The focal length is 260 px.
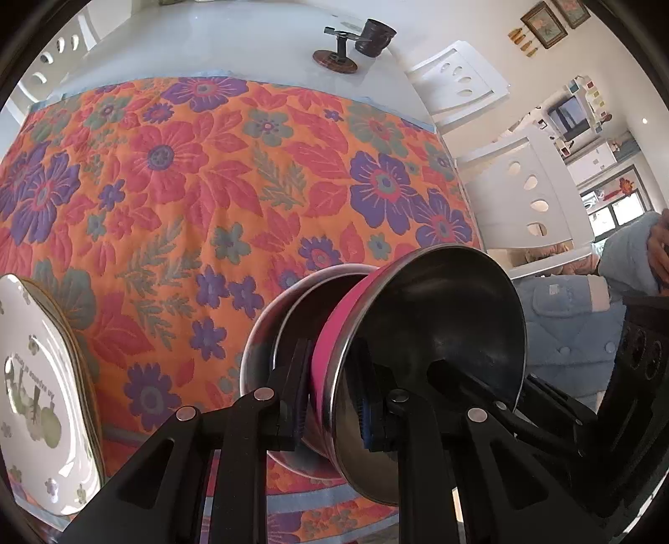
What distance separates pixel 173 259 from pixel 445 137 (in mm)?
789

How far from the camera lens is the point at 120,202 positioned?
0.166 m

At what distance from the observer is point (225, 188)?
21.0cm

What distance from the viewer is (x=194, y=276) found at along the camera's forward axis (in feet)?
0.589

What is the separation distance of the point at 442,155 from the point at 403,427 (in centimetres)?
41.8

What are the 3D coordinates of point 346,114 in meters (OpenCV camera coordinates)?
(0.017, -0.216, 0.307)

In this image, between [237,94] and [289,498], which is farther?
[237,94]

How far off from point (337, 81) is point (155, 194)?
0.345 metres

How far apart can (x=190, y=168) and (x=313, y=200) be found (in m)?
0.126

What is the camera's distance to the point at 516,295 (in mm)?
110

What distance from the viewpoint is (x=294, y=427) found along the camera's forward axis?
6.5 centimetres

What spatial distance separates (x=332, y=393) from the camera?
2.73 inches

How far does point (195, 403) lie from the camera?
0.497ft

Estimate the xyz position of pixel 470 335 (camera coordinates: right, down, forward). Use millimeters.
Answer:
(82, 38, 136)

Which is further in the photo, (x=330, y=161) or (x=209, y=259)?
(x=330, y=161)

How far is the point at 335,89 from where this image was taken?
0.335 m
